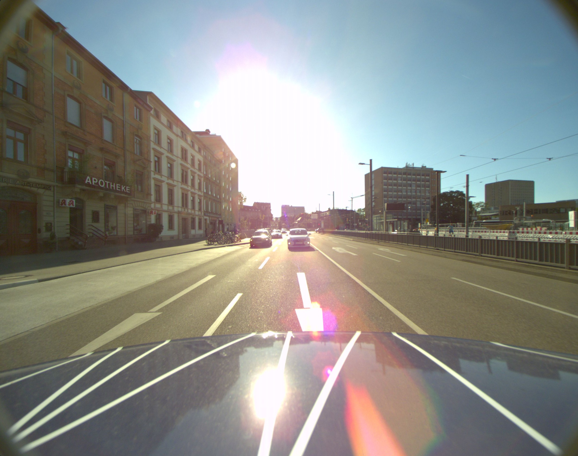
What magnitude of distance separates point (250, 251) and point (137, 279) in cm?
806

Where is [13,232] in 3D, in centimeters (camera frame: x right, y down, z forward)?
(-1607, 15, 1177)

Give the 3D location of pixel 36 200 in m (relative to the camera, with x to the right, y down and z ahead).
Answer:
(-16.06, -1.88, 12.83)

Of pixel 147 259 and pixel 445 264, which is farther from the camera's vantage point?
pixel 147 259

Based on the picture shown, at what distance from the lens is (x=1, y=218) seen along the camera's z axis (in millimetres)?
12993

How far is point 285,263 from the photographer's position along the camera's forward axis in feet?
30.7

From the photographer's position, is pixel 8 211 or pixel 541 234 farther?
pixel 541 234

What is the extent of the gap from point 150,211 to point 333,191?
3159 centimetres

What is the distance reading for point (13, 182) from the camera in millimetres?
11515

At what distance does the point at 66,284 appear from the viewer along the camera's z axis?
6.23m

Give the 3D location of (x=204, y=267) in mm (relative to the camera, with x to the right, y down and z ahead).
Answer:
(-3801, 1671, 9013)

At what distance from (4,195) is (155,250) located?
787cm

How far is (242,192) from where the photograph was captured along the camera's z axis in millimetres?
79724

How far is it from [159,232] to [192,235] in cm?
961

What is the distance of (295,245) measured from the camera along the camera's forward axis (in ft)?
47.0

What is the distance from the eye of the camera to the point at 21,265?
933 cm

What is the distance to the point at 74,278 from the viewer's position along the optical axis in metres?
6.74

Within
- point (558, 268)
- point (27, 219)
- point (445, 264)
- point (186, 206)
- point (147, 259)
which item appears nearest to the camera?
point (558, 268)

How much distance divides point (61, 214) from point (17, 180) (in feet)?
9.68

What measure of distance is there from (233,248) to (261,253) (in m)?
4.71

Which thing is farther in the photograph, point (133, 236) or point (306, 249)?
point (133, 236)

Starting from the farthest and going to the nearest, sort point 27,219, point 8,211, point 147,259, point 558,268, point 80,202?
point 80,202 → point 27,219 → point 8,211 → point 147,259 → point 558,268

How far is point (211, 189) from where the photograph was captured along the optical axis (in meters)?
40.9
